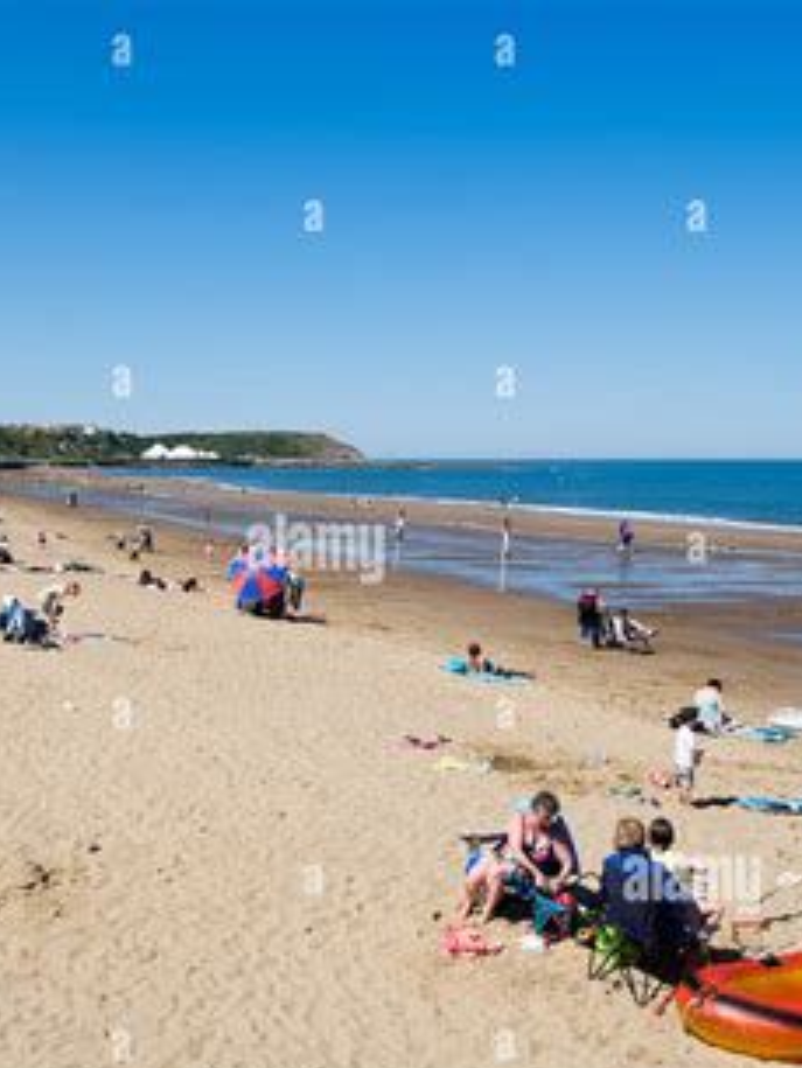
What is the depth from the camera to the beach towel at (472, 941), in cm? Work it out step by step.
Edge pixels: (443, 945), (502, 945)
Real size parallel to the image plane ≈ 40.0 cm
Apparent size = 502 - 443 = 59 px
Focal length ≈ 1290 px
Distance = focal length · real size / apparent size = 1290 · 40.0 / 59 = 874.6 cm
